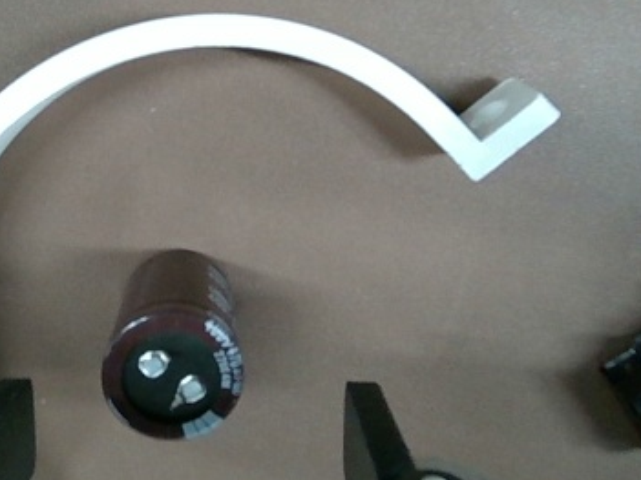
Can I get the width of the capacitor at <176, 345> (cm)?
The capacitor at <176, 345>: about 2.9 cm.

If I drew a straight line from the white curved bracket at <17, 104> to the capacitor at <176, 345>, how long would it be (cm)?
6.4 cm

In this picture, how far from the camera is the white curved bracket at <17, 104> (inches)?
6.3 in from the camera.

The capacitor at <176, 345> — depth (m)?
Maybe 0.149 m.

